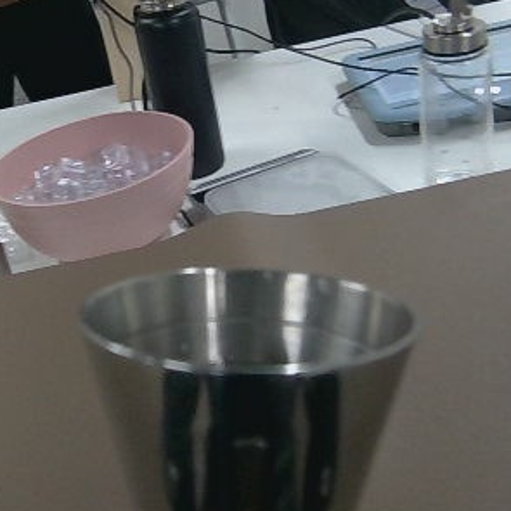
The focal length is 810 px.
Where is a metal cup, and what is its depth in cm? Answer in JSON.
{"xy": [246, 380], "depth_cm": 12.8}
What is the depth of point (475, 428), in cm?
35.9
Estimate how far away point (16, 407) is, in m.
0.438
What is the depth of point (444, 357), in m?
0.404
